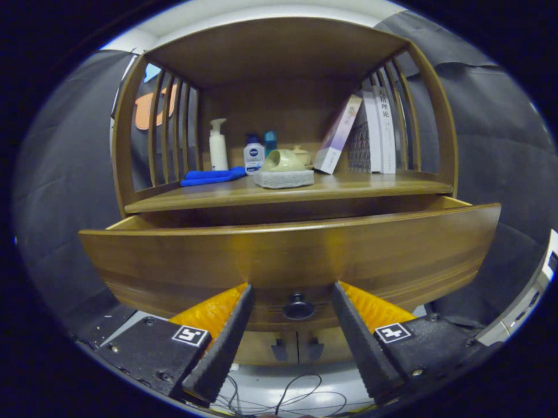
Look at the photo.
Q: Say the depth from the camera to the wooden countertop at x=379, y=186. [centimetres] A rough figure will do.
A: ~22 cm
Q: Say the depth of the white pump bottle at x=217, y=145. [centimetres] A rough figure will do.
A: ~47 cm
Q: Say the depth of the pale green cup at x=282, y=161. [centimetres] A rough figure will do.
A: ~25 cm
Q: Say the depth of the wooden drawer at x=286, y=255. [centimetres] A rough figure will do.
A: ~13 cm
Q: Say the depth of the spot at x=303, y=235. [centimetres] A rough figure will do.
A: ~13 cm
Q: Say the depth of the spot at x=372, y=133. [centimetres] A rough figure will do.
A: ~35 cm
